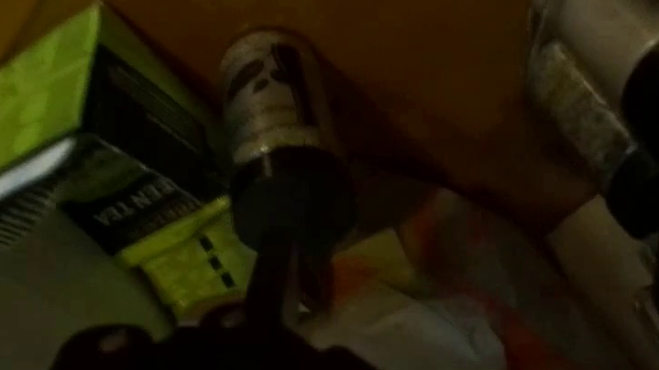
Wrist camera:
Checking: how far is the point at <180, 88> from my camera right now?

Around 0.280 m

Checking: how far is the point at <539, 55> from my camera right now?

Around 0.265 m

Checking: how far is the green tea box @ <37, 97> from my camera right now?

Around 0.233 m

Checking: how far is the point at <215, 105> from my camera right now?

Around 0.307 m

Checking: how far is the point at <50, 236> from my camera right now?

Around 0.279 m

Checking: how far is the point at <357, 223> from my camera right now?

Around 0.337 m

